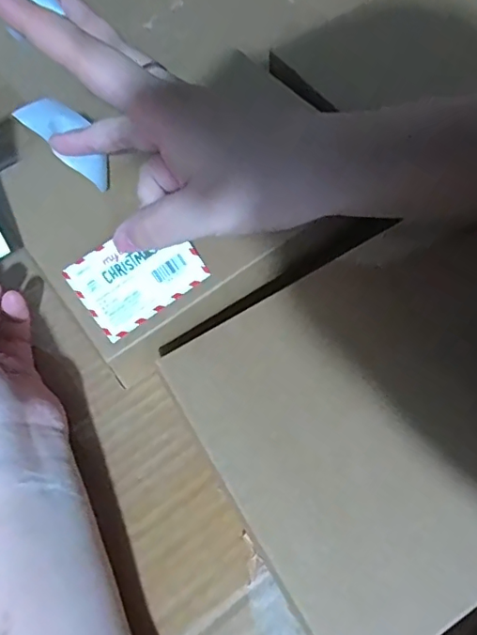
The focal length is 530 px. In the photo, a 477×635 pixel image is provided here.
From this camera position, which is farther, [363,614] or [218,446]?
[218,446]

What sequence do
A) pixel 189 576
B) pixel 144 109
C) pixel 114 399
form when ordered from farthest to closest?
pixel 114 399 → pixel 189 576 → pixel 144 109

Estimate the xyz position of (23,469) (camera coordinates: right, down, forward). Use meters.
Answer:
(-0.091, 0.064, 0.227)

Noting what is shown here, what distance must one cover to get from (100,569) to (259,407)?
0.10 meters

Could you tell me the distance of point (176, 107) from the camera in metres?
0.22

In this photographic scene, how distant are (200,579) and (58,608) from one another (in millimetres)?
72

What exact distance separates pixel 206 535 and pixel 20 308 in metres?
0.16

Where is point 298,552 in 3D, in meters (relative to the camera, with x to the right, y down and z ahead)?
(0.024, 0.096, 0.218)

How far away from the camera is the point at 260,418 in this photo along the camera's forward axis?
246mm

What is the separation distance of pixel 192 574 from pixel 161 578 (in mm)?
15

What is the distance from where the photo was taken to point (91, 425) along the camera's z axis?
29.9 centimetres

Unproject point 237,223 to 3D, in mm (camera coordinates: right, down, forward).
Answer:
(-1, -43, 240)

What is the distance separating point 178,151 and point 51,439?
0.14m

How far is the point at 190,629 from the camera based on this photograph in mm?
245

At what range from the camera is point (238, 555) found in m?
0.26

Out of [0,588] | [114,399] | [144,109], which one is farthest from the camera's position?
[114,399]

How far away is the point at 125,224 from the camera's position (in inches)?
10.47

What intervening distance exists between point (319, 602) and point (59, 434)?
0.14m

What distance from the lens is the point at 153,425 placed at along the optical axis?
29.6 centimetres

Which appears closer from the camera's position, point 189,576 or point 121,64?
point 121,64

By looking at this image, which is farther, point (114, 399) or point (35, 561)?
point (114, 399)

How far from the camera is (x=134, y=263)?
11.04 inches

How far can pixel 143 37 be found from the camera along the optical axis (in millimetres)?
470
